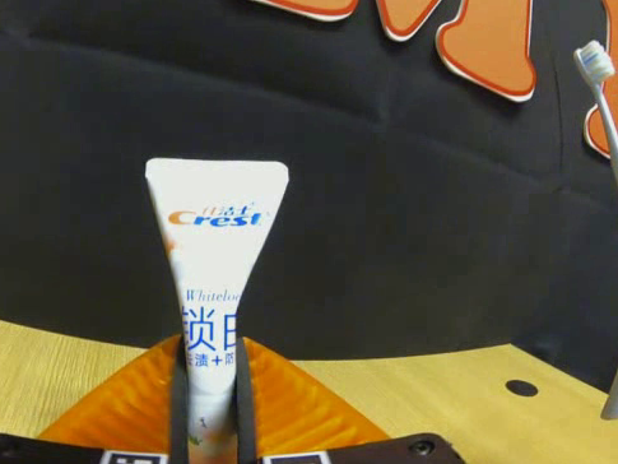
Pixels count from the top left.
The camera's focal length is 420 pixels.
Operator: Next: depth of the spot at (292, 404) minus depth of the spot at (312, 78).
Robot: -222 millimeters.
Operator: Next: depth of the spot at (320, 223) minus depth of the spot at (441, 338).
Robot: -145 millimeters.
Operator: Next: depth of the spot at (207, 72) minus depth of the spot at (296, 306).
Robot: -125 millimeters.
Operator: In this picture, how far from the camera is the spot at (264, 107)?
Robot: 327 millimeters.
